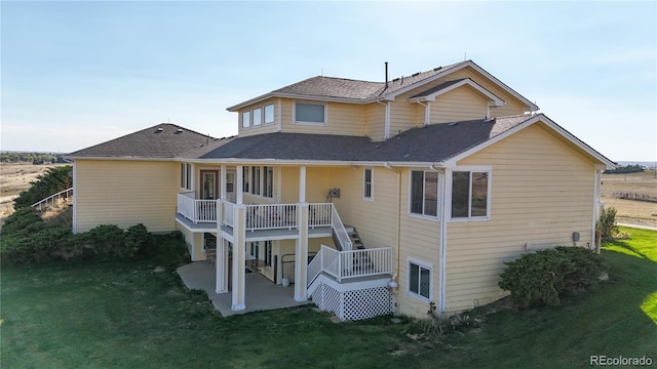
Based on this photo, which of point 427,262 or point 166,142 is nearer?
point 427,262

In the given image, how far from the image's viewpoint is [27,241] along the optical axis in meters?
18.8

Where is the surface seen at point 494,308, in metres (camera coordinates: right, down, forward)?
(4.44, 3.31, 11.48)

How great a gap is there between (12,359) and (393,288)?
9.71 metres

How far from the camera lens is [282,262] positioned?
16062 millimetres

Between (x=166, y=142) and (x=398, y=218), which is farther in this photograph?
(x=166, y=142)

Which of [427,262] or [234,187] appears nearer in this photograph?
[427,262]

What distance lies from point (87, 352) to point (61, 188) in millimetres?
20851

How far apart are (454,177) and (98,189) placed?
17.8 meters

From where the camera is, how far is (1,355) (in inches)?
396

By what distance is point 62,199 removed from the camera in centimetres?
2580

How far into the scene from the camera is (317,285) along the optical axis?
13852 millimetres

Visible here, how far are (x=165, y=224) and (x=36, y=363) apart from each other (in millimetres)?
13299

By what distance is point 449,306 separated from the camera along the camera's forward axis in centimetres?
1129

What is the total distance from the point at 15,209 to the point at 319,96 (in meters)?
22.1

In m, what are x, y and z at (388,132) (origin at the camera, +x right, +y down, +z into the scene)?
(2.20, -1.90, 15.73)

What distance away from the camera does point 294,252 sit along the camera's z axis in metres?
16.2

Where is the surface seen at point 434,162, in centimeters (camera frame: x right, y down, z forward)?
(269, -56, 1087)

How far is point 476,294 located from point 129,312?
10227 millimetres

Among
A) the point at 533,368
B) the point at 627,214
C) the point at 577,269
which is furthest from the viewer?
the point at 627,214

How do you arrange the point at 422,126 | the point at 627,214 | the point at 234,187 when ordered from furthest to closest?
the point at 627,214 → the point at 234,187 → the point at 422,126

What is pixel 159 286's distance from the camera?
1592 centimetres

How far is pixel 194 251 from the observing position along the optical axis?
20.0 meters
